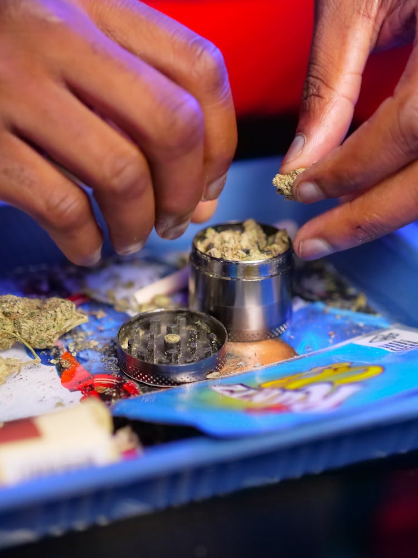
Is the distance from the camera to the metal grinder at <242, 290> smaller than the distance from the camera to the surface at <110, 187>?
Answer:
No.
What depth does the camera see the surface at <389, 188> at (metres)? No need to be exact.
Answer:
0.38 m.
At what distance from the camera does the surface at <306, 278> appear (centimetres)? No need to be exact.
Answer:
49 cm.
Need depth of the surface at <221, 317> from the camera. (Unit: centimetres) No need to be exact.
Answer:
43 cm.
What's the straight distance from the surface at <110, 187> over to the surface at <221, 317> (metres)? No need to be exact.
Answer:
0.10 m.
